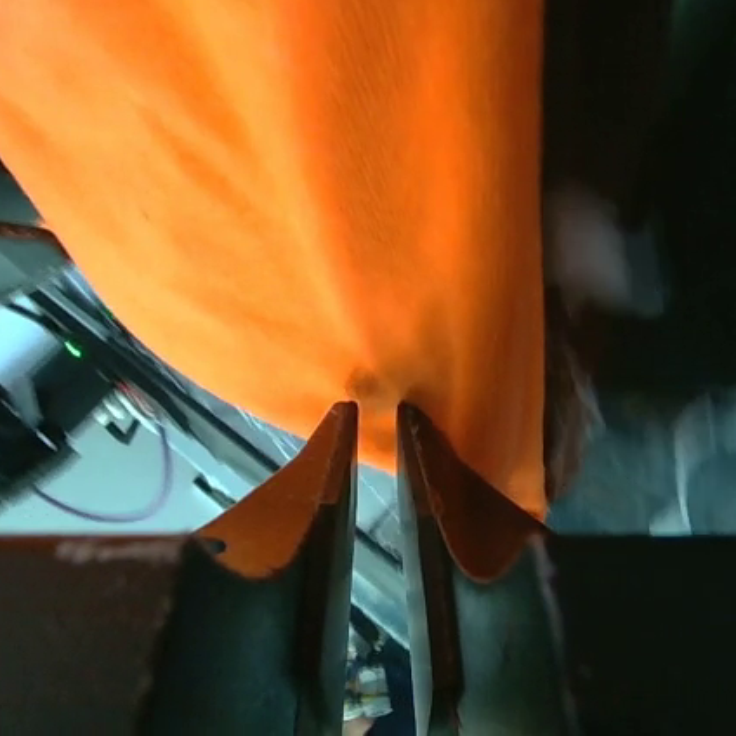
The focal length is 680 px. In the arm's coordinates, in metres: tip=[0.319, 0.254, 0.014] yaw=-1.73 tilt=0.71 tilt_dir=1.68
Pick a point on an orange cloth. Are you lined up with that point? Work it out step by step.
Orange cloth: at (262, 110)
Going straight down, the gripper lands at: (375, 415)
Offset right in the picture ≈ -0.023 m
Offset up in the picture ≈ 0.069 m
Picture right, in the arm's axes = (cos(yaw), sin(yaw)) = (cos(-1.73), sin(-1.73)) = (-0.159, -0.987)
Picture up, in the arm's axes = (-sin(yaw), cos(yaw)) = (0.987, -0.159)
Move = offset right × picture right + offset up × picture up = -0.023 × (-0.159, -0.987) + 0.069 × (0.987, -0.159) = (0.072, 0.012) m
Goal = tip + move = (0.319, 0.254) + (0.072, 0.012) = (0.391, 0.266) m
Length of the move = √(0.072² + 0.012²) = 0.073 m
Lined up (within 0.02 m)? 0.073 ≥ 0.02, so no
